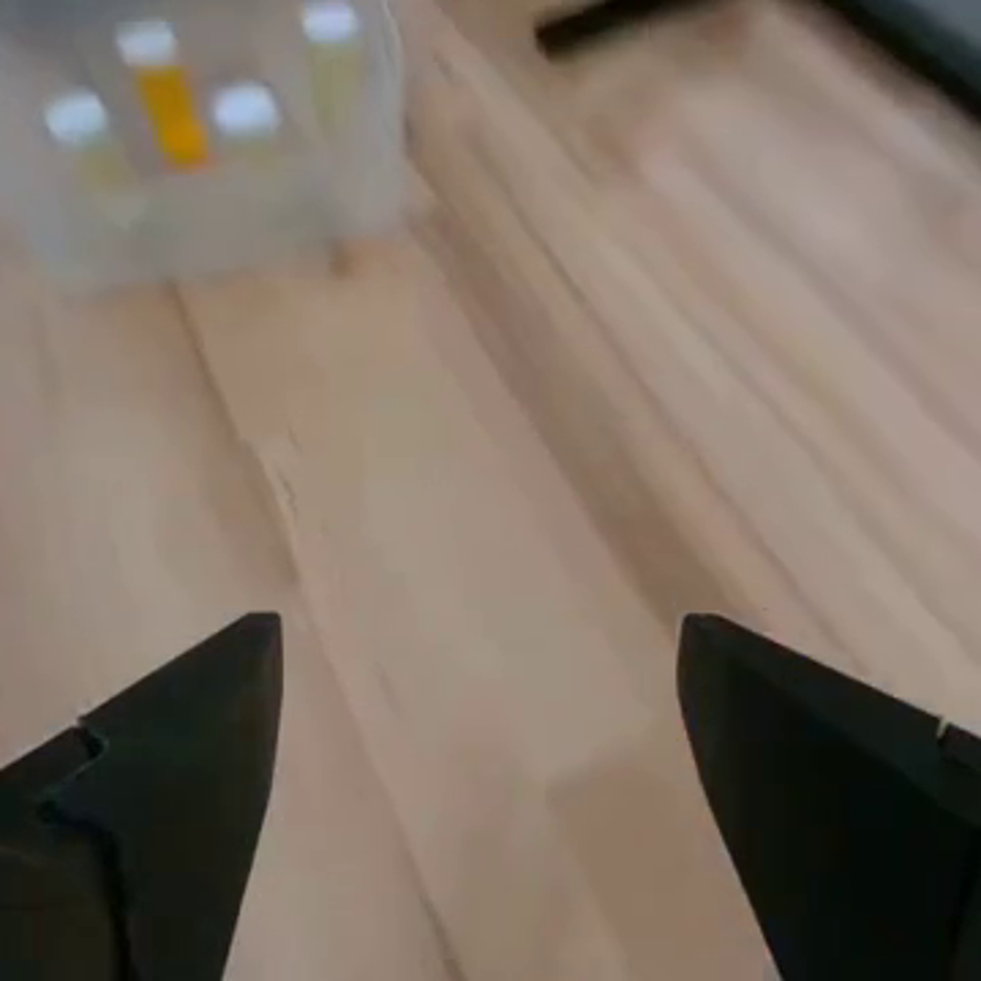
### If you stood in front of the camera looking at it, would the bottle cap seen at 77,110 be on your left?
[A] no [B] yes
A

### In the camera image, does the white cap seen at 137,50 fail to be on the gripper's left?
[A] yes [B] no
B

### If the image were mistakenly rotated 180 degrees, which side of centre would the white cap seen at 137,50 land on, right or left?
[A] left [B] right
B

### Would rotating the camera to the left push the bottle cap seen at 77,110 further from the centre of view?
[A] no [B] yes
A

